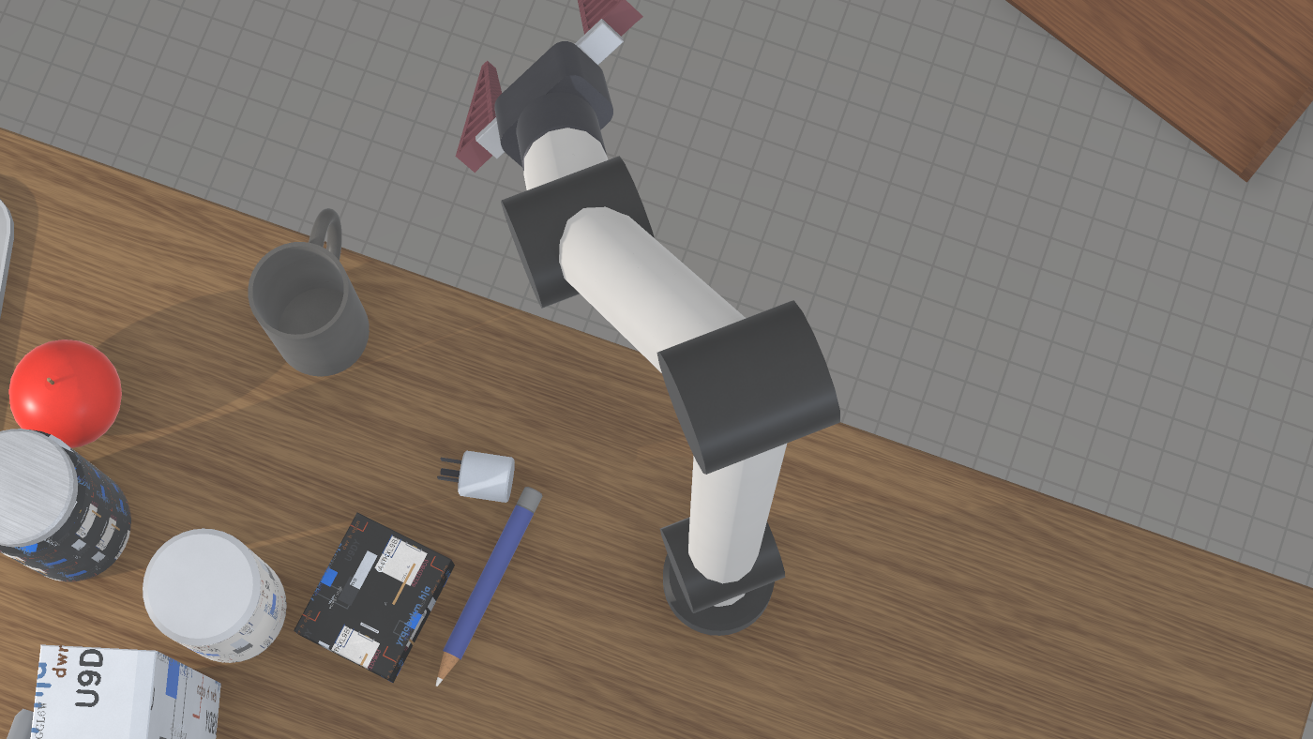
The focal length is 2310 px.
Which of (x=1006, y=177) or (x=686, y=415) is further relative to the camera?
(x=1006, y=177)

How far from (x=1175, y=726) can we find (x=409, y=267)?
115.0 cm

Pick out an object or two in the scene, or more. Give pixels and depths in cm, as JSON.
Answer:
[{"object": "can", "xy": [214, 595], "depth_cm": 144.2}, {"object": "marker", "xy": [489, 580], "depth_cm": 154.1}]

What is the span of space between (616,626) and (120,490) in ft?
1.140

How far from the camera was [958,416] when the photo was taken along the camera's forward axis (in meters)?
2.406

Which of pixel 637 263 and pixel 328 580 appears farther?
pixel 328 580

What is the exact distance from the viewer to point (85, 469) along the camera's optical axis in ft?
4.756

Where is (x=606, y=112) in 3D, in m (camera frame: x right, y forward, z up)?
(-0.026, 1.212, 0.135)

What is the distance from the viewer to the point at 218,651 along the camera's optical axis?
1474 millimetres

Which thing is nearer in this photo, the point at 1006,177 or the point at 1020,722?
the point at 1020,722

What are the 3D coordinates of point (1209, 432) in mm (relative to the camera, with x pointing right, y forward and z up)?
(575, 2401, -66)

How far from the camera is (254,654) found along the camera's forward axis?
5.022ft

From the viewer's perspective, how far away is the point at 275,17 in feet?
8.234

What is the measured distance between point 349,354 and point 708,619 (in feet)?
0.993

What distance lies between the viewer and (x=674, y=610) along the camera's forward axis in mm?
1528

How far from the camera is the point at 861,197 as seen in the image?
2461 millimetres

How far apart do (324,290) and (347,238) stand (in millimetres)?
865

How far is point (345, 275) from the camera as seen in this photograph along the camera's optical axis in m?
1.492
